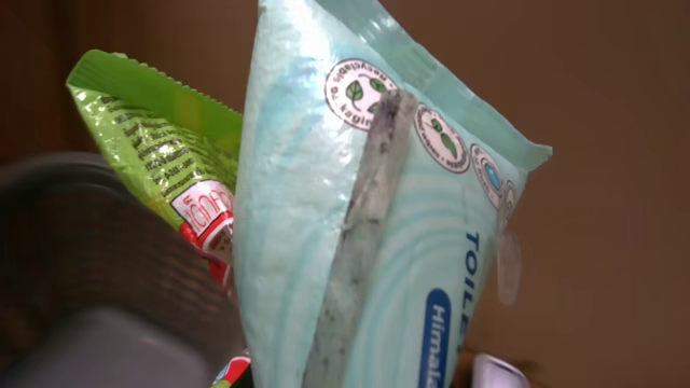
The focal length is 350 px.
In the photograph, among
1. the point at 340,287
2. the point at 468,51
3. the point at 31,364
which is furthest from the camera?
the point at 31,364

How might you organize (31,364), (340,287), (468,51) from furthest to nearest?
(31,364), (468,51), (340,287)

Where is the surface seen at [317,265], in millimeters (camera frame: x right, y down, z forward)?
(-6, 14, 68)

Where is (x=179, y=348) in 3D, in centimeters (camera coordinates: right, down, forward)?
(-22.3, 20.6, 46.4)

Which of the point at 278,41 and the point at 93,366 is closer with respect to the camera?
the point at 278,41

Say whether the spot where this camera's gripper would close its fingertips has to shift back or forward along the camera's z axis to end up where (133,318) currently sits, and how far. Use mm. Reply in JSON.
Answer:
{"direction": "forward", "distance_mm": 365}

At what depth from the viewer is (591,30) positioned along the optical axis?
299mm

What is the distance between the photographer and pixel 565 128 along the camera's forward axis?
0.350 meters

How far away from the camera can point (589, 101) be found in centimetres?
32.9

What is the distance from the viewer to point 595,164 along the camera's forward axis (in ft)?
1.185

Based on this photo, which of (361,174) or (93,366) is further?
(93,366)

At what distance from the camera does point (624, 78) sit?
1.018 ft

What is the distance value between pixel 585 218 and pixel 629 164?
77 millimetres

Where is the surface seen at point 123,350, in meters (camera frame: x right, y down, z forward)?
(-0.289, 0.203, 0.450)

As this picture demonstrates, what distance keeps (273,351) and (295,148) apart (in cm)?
4.2

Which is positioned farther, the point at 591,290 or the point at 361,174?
the point at 591,290

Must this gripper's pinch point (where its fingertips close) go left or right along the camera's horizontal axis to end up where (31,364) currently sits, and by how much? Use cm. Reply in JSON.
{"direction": "left", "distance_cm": 37.1}

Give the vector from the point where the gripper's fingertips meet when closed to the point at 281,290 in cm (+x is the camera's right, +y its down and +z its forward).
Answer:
(-1.2, -1.4, -2.5)

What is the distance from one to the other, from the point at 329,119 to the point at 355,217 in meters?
0.023

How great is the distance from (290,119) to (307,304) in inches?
1.57

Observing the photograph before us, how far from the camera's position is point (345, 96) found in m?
0.077

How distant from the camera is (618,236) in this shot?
402 mm

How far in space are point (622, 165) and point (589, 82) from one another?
0.325ft

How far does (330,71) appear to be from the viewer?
7.9cm

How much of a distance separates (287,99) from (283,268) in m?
0.038

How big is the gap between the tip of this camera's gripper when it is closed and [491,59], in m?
0.323

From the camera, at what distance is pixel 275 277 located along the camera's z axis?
71mm
